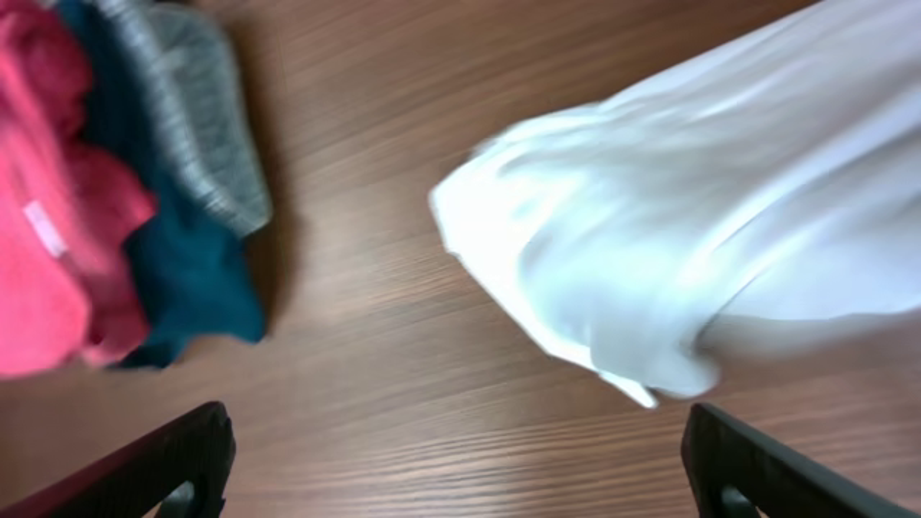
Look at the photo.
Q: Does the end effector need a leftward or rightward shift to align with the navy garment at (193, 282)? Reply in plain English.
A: Looks like left.
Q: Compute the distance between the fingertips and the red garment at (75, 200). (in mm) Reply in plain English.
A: About 306 mm from the red garment at (75, 200).
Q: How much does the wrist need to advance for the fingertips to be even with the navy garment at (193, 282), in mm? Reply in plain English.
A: 228 mm more.
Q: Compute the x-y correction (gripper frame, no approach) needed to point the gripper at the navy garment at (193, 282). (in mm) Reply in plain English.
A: Go 197 mm left and 93 mm down.
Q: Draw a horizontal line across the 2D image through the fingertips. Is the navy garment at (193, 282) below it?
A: No.
